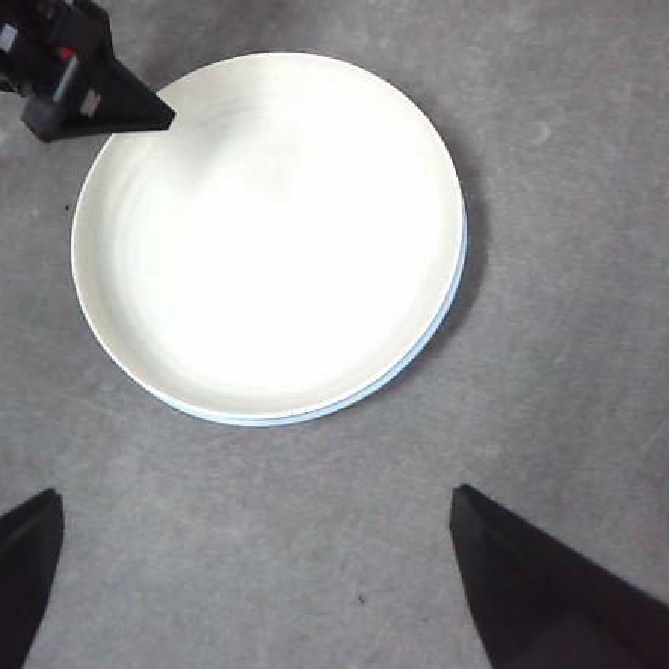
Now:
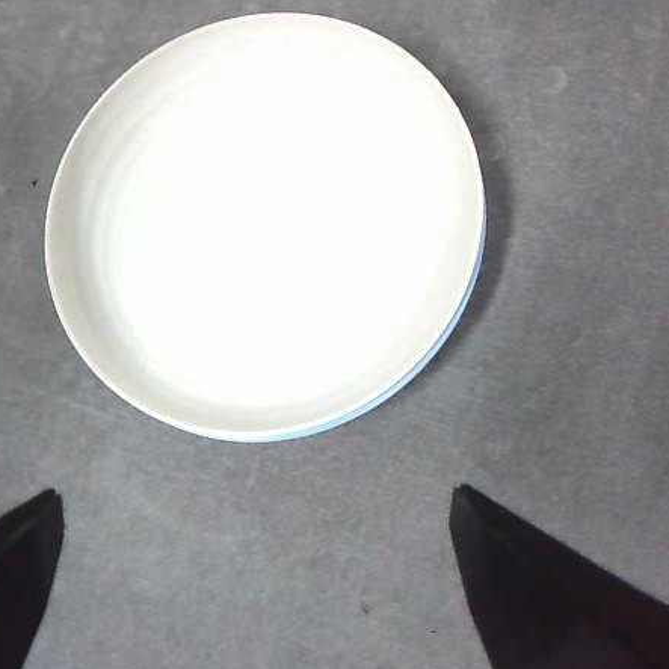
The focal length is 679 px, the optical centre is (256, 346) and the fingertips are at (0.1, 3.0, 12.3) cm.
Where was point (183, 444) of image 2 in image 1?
[195, 445]
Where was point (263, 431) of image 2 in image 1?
[275, 413]
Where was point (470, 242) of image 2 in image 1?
[449, 261]
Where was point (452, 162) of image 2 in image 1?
[436, 190]
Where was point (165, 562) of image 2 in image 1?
[174, 553]
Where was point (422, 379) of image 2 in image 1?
[416, 389]
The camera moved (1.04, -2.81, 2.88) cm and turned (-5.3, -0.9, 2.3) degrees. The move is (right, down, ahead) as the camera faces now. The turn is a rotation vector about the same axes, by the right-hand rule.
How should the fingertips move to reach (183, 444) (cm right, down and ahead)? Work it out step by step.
In image 1: (195, 445)
Lens distortion: small
Corrected for the turn = (195, 445) rotated by (5.3, 0.9, -2.3) degrees = (209, 384)
Parallax in y = 384 − 444 = -60 px
Pixels from centre = 384 − 346 = 38 px
Depth = (focal length × move down − pixels from centre × move ahead) ÷ parallax = (679 × (-2.81) − 38 × 2.88) ÷ (-60) = (-1907.99 − 109.44) ÷ (-60) = -2017.43 ÷ (-60) = 33.6 cm
Right of the camera = (x − centre x) × depth ÷ focal length = (183 − 256) × 33.6 ÷ 679 = -3.6 cm
Down from the camera = (y − centre y) × depth ÷ focal length = (444 − 346) × 33.6 ÷ 679 = 4.8 cm
Offset = (right, down, depth) − fingertips = (-3.6, 4.8, 33.6) − (0.1, 3.0, 12.3) = (-3.7, 1.8, 21.3) cm
Between the fingers? no
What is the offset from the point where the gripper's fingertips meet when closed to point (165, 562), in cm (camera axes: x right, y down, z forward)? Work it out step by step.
In image 1: (174, 553)
Lens distortion: small
Corrected for the turn = (174, 553) rotated by (5.3, 0.9, -2.3) degrees = (194, 489)
Parallax in y = 489 − 562 = -73 px
Pixels from centre = 489 − 346 = 143 px
Depth = (focal length × move down − pixels from centre × move ahead) ÷ parallax = (679 × (-2.81) − 143 × 2.88) ÷ (-73) = (-1907.99 − 411.84) ÷ (-73) = -2319.83 ÷ (-73) = 31.8 cm
Right of the camera = (x − centre x) × depth ÷ focal length = (165 − 256) × 31.8 ÷ 679 = -4.3 cm
Down from the camera = (y − centre y) × depth ÷ focal length = (562 − 346) × 31.8 ÷ 679 = 10.1 cm
Offset = (right, down, depth) − fingertips = (-4.3, 10.1, 31.8) − (0.1, 3.0, 12.3) = (-4.4, 7.1, 19.5) cm
Between the fingers? no
